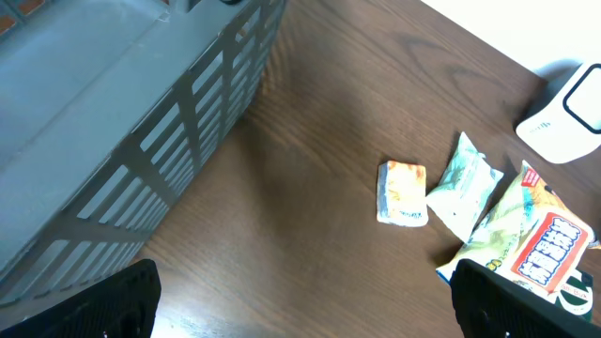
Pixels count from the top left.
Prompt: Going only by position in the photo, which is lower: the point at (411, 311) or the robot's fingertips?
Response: the point at (411, 311)

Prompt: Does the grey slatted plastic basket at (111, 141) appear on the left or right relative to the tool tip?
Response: left

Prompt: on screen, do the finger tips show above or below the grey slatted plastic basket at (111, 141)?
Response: below

